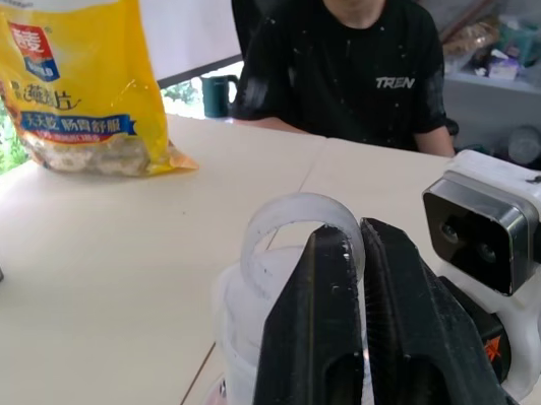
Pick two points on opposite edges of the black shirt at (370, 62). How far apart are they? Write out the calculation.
Actual span: about 44.6 cm
Edges: (252, 42), (442, 75)
Apparent span = sqrt((442 - 252)^2 + (75 - 42)^2) = 193 px
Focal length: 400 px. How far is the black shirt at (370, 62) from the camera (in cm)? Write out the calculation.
Depth = focal length * actual span / apparent span = 400 * 44.6 / 193 = 92.4 cm
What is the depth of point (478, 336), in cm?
6.5
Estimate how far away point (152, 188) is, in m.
0.497
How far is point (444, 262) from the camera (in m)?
0.185
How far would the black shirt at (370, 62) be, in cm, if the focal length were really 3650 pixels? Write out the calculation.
Depth = focal length * actual span / apparent span = 3650 * 44.6 / 193 = 843.5 cm
